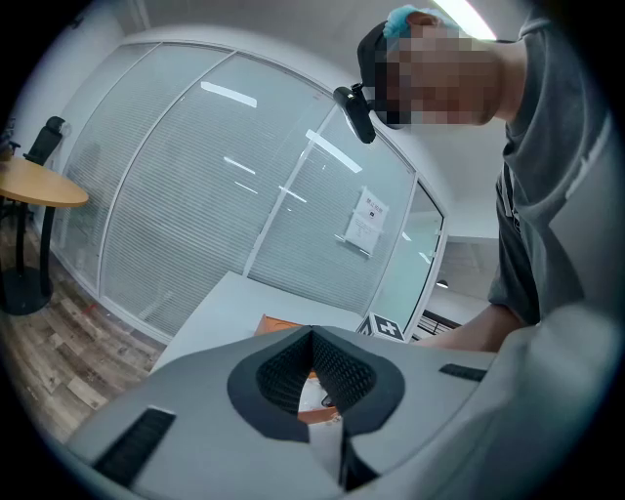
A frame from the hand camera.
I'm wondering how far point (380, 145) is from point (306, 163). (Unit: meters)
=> 0.813 m
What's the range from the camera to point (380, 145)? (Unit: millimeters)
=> 1146 mm
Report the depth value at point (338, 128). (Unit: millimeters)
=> 985 mm
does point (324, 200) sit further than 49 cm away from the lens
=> yes
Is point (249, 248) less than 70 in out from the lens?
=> yes
